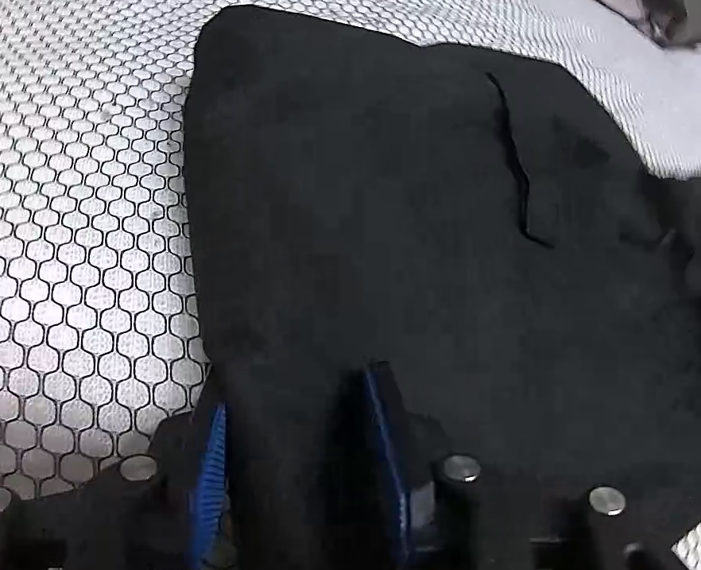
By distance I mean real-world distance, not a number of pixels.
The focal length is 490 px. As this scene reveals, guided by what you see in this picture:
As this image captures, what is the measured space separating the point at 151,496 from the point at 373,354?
83 millimetres

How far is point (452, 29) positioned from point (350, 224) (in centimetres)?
26.8

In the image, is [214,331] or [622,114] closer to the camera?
[214,331]

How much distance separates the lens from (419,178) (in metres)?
0.185

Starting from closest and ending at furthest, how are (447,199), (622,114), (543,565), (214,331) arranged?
(543,565), (214,331), (447,199), (622,114)

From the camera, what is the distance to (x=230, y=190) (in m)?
0.153

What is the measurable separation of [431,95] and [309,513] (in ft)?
0.582

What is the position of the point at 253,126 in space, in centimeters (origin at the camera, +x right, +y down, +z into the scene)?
(-3.4, -5.8, 16.8)

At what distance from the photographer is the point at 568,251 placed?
0.193 metres

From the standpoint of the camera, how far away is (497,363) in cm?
15.5

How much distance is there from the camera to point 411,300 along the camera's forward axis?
0.514 ft

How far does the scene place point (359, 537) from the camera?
0.366 feet

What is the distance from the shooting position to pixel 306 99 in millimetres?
182

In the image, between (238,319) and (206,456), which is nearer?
(206,456)

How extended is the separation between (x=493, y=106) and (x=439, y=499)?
19.6 centimetres

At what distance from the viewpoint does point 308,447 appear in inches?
4.62

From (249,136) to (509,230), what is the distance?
4.20 inches

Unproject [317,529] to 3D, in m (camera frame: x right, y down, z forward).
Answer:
(-0.007, 0.061, 0.110)

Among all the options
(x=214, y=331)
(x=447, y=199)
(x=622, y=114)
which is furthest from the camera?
(x=622, y=114)

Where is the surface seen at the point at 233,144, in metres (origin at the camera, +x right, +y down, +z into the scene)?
(-0.040, -0.049, 0.161)

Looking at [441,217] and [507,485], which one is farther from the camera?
[441,217]

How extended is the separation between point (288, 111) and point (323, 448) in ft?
0.404

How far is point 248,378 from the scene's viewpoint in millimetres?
122
